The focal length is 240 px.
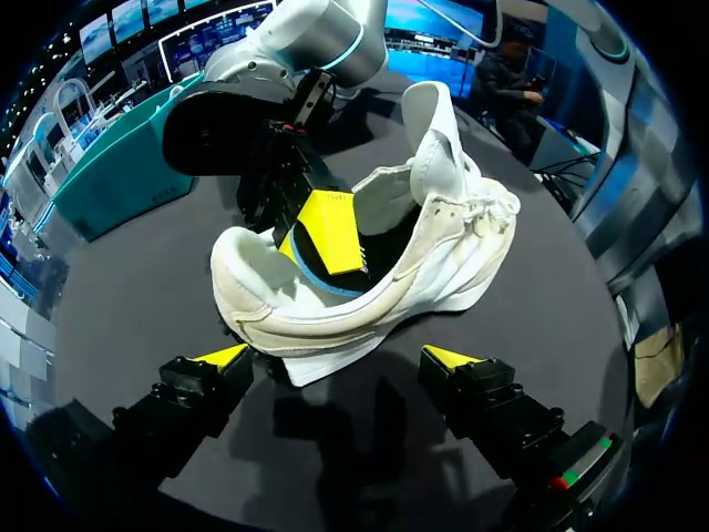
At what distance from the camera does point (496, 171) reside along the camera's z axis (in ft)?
1.025

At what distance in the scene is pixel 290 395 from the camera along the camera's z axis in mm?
161

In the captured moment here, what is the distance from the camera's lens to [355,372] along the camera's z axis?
17.1 cm

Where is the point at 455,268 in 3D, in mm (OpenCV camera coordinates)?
(75, 2, 151)

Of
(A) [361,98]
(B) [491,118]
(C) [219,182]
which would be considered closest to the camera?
(C) [219,182]

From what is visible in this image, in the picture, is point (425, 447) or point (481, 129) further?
point (481, 129)

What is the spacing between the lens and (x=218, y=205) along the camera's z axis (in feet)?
0.885

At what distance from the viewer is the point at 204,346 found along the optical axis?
178 mm

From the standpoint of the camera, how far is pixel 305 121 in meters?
0.127

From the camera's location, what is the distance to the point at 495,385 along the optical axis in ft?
0.197

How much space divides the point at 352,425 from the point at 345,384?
3.5 cm

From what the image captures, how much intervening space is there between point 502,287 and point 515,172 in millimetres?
261

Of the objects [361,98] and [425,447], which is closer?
[425,447]

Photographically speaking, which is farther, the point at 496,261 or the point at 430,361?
the point at 496,261

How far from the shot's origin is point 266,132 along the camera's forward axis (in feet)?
0.410

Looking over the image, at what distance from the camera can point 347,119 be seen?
389 millimetres

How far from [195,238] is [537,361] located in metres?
0.406

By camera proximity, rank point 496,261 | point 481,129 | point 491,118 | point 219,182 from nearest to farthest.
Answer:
point 496,261 → point 219,182 → point 481,129 → point 491,118

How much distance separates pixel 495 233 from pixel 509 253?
9.5cm

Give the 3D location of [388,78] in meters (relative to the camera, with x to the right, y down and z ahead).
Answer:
(0.138, -0.635, 0.600)

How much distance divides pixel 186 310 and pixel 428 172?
0.243m

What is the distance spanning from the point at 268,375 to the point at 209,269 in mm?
128

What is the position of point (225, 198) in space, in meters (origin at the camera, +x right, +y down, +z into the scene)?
(-0.164, -0.089, 0.276)
